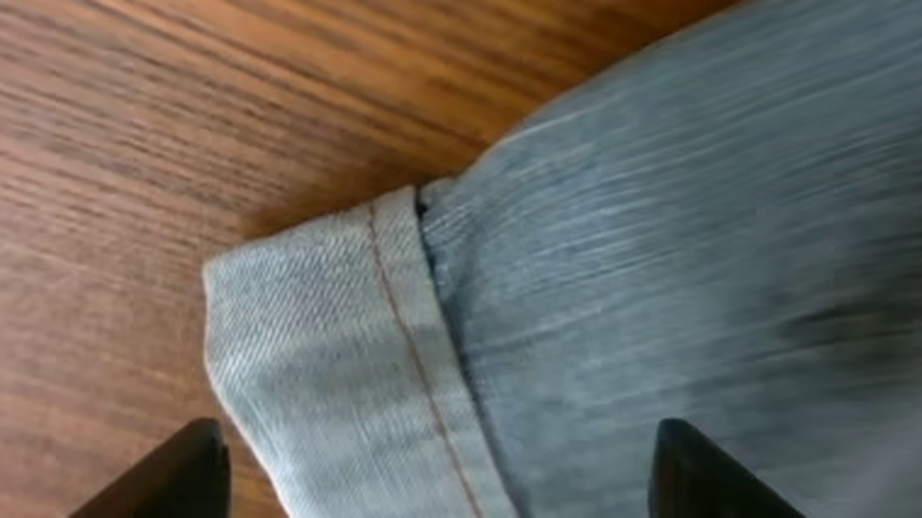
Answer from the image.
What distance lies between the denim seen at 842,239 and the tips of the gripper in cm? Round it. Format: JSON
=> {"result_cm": 7}
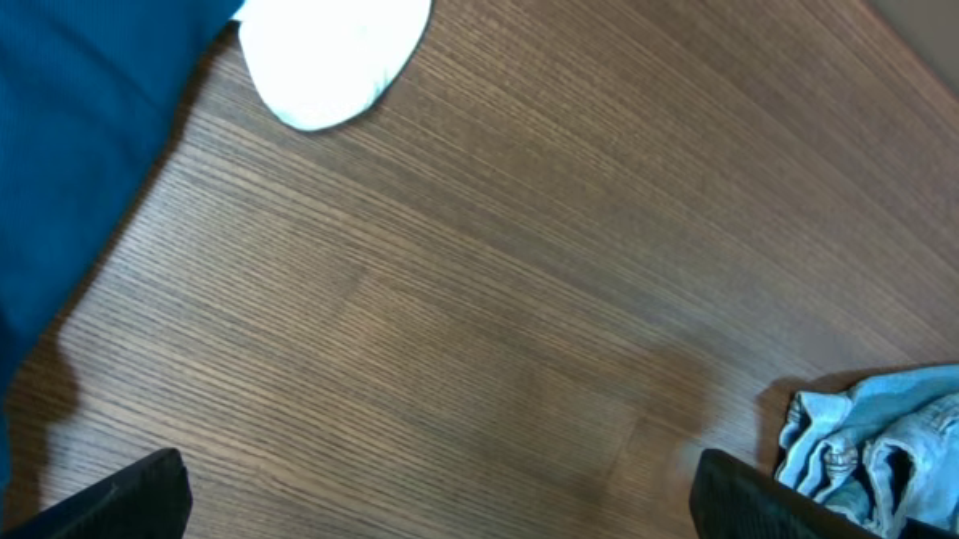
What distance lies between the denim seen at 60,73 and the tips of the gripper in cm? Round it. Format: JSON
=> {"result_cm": 17}
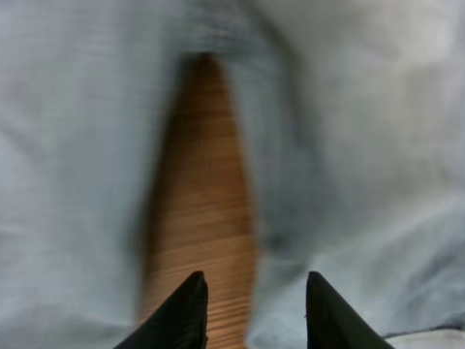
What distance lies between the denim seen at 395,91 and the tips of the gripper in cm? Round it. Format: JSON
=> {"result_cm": 16}
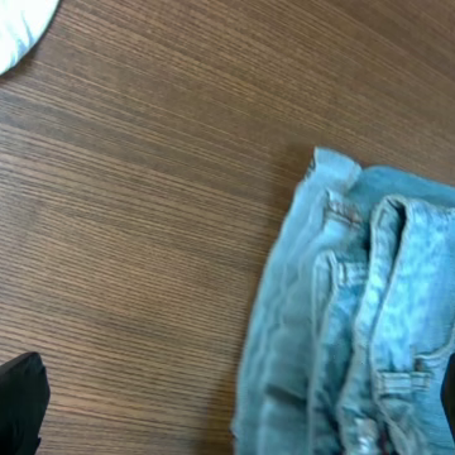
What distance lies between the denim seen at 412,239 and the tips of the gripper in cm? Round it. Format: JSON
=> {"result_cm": 14}
